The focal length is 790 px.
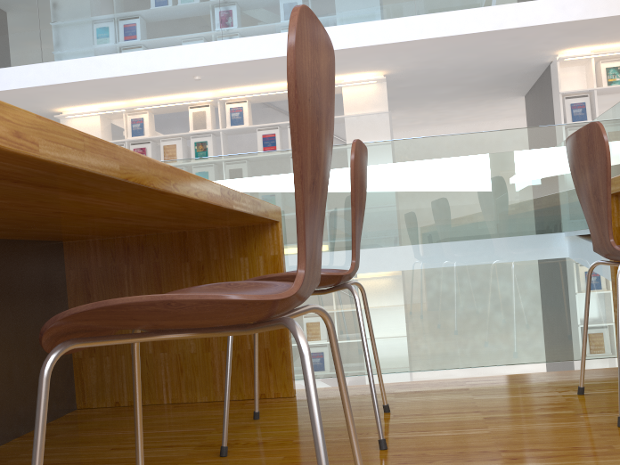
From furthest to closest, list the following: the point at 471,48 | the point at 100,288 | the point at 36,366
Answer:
the point at 471,48
the point at 100,288
the point at 36,366

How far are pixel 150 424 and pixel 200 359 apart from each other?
351mm

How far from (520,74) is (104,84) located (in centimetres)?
460

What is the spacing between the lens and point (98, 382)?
2.55m

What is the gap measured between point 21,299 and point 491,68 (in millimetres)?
7249

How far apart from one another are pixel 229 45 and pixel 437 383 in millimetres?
5519

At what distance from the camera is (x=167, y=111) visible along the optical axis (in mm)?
9011

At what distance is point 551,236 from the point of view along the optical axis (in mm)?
2593

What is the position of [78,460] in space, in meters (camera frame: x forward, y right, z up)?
(1.82, -0.54, -0.54)

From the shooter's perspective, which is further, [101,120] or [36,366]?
[101,120]

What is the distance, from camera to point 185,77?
25.8 ft

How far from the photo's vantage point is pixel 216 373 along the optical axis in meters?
2.50

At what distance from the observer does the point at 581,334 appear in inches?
102

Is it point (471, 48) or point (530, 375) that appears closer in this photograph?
point (530, 375)

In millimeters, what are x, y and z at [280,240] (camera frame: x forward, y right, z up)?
(2492, -95, -24)

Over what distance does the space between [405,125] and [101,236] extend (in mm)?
9828

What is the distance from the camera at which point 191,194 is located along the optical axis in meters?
1.44

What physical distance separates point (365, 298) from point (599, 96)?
9885mm

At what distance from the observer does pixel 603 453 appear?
1561 mm

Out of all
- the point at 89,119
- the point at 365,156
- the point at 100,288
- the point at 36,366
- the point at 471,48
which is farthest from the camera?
the point at 89,119

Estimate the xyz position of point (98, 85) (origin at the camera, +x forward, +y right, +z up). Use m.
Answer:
(7.87, -2.11, 1.46)

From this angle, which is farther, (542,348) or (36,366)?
(542,348)

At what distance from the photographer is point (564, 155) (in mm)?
2600
